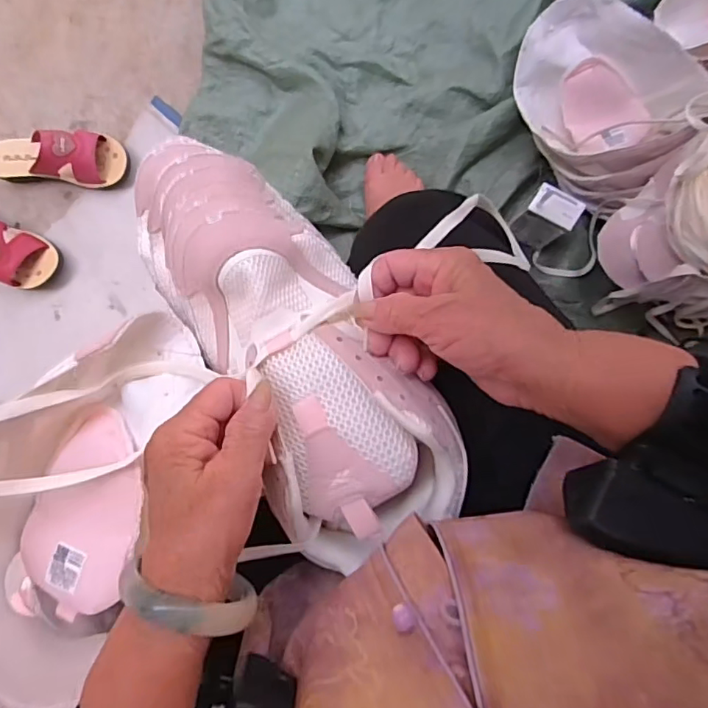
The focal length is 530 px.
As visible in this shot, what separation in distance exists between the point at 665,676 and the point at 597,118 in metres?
0.642

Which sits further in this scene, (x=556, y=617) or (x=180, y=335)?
(x=180, y=335)

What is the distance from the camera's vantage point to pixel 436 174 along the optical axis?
2.469 feet

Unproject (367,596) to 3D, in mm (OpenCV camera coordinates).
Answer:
(5, 106, 251)

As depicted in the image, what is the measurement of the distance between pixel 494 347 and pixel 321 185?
49.0 cm

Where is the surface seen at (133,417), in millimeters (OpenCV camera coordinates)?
(-144, 41, 338)

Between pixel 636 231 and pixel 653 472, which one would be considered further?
pixel 636 231

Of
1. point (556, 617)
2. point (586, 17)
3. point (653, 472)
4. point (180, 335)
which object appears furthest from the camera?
point (586, 17)

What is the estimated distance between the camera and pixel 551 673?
0.213 m

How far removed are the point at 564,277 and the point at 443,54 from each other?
1.219 feet

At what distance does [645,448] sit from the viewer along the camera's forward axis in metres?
0.262

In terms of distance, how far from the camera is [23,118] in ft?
2.558

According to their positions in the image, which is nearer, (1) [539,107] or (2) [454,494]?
(2) [454,494]

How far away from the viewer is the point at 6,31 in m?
0.771

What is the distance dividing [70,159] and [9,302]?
25.0cm

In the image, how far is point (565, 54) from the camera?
0.635 meters

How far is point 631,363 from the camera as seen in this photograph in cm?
25.6

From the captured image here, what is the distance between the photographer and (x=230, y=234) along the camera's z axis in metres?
0.316

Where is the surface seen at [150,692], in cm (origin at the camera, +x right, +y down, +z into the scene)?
(-8.7, 14.1, 23.3)

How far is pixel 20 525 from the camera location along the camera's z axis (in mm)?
349

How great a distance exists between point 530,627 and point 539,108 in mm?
634

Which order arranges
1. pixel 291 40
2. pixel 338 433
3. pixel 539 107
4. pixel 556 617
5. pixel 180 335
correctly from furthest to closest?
pixel 291 40, pixel 539 107, pixel 180 335, pixel 338 433, pixel 556 617

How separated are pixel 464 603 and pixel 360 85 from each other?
73.5 centimetres
